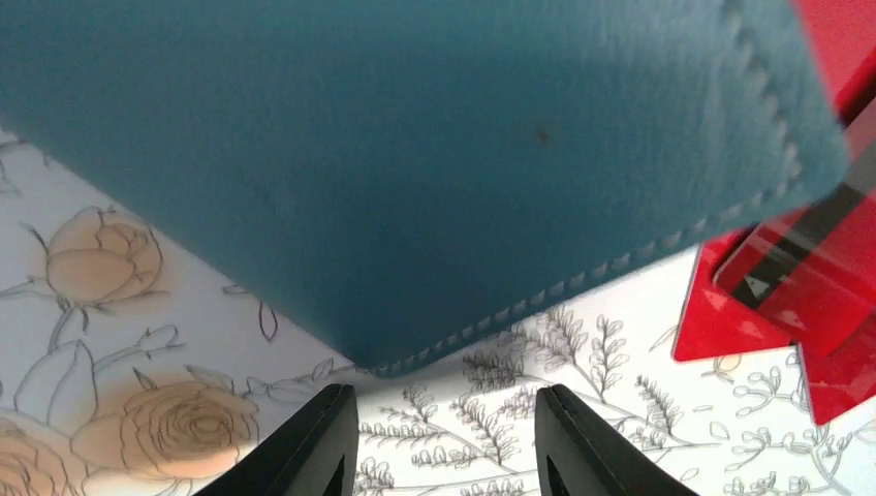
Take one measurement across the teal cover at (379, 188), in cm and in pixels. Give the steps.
Actual size ~ 14.3 cm
Opposite edges: (100, 188), (831, 188)
Size in the image = 831 - 100 = 731 px
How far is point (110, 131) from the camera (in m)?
0.063
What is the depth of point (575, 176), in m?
0.077
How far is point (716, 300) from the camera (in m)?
0.107
